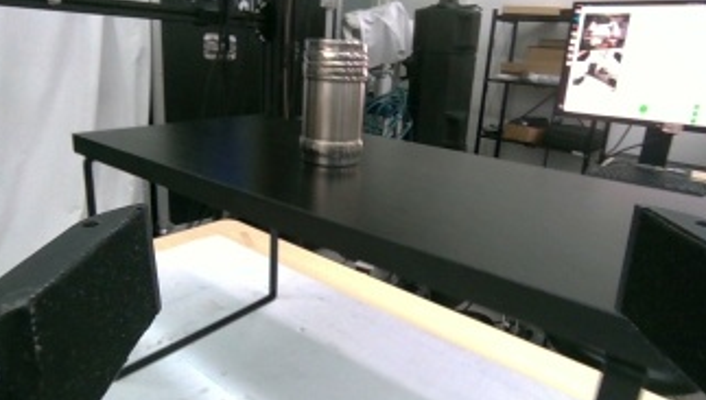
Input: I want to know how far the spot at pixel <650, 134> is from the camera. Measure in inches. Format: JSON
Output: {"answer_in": 59.3}
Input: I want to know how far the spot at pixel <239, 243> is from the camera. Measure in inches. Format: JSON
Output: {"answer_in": 28.9}
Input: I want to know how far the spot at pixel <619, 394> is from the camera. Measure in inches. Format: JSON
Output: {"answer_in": 6.2}
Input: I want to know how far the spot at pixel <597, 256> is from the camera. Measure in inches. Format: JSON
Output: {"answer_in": 7.7}
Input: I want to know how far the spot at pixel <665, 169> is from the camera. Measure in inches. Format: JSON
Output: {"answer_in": 57.2}
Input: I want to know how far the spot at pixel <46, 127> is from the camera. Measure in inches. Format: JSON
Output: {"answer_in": 63.5}
